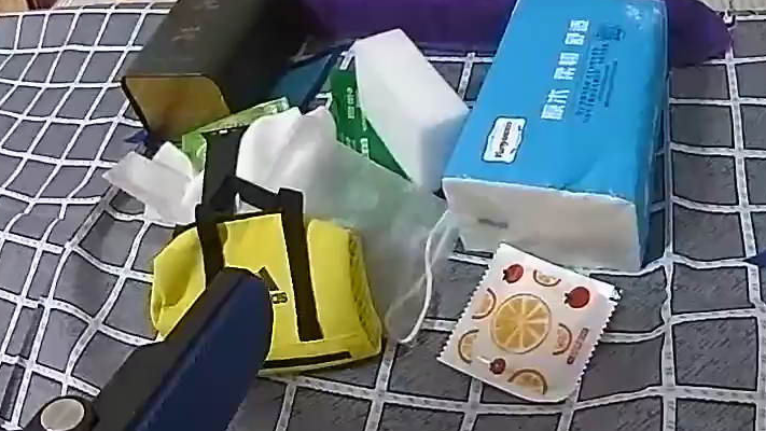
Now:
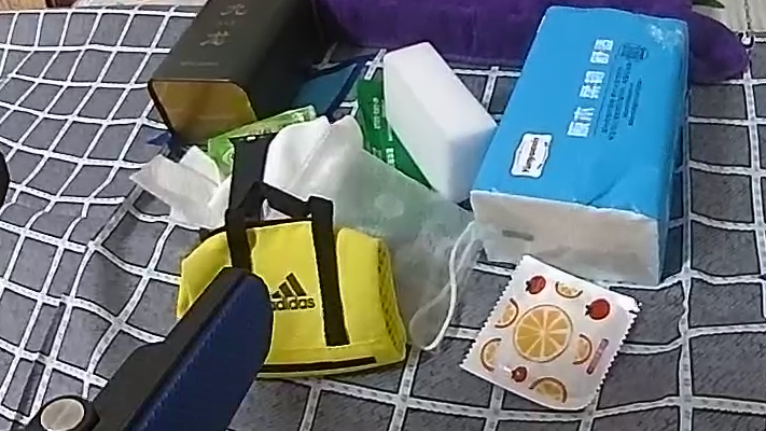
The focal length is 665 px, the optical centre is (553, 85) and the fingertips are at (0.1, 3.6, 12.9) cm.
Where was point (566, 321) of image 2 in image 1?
[544, 311]
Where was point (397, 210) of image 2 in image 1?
[370, 201]
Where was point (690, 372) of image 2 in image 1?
[673, 360]
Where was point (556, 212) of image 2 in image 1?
[531, 198]
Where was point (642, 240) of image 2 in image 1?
[621, 225]
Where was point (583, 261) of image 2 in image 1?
[560, 248]
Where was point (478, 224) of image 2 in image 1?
[453, 213]
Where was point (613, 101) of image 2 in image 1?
[589, 83]
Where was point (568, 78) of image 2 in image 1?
[542, 60]
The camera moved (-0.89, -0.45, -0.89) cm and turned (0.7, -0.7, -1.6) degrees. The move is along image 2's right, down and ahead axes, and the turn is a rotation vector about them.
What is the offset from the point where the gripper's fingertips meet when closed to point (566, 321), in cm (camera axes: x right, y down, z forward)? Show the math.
In image 1: (544, 311)
Lens distortion: small
Without the rotation = (544, 311) rotated by (-0.7, 0.7, 1.6) degrees = (546, 320)
Shift in x = 546 - 566 = -20 px
Pixels from centre = 546 - 553 = -7 px
Depth = (focal length * move right - pixels from centre * move ahead) / shift = (665 * (-0.89) - (-7) * (-0.89)) / (-20) = (-591.85 - 6.23) / (-20) = -598.08 / (-20) = 29.9 cm
Right of the camera ≈ 0.6 cm
Down from the camera ≈ 11.1 cm
From the fingertips = (right, down, depth) - fingertips = (0.6, 11.1, 29.9) - (0.1, 3.6, 12.9) = (0.5, 7.5, 17.0) cm
Between the fingers? no
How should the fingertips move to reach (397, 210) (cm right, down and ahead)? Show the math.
In image 1: (370, 201)
Lens distortion: small
Without the rotation = (370, 201) rotated by (-0.7, 0.7, 1.6) degrees = (375, 204)
Shift in x = 375 - 397 = -22 px
Pixels from centre = 375 - 553 = -178 px
Depth = (focal length * move right - pixels from centre * move ahead) / shift = (665 * (-0.89) - (-178) * (-0.89)) / (-22) = (-591.85 - 158.42) / (-22) = -750.27 / (-22) = 34.1 cm
Right of the camera ≈ -8.3 cm
Down from the camera ≈ 6.7 cm
From the fingertips = (right, down, depth) - fingertips = (-8.3, 6.7, 34.1) - (0.1, 3.6, 12.9) = (-8.4, 3.1, 21.2) cm
Between the fingers? no
